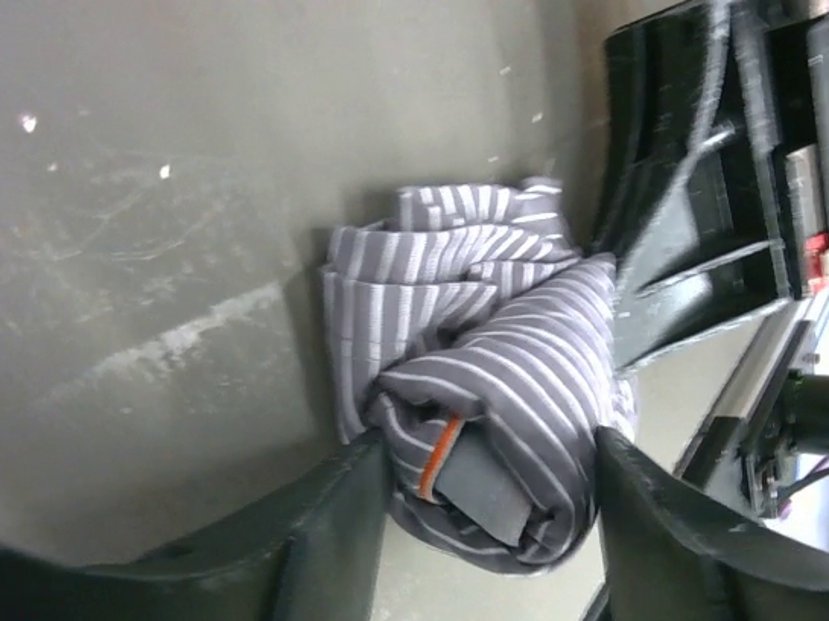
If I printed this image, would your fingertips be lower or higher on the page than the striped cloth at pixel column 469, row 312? lower
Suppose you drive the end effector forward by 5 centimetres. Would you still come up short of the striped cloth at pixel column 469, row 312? no
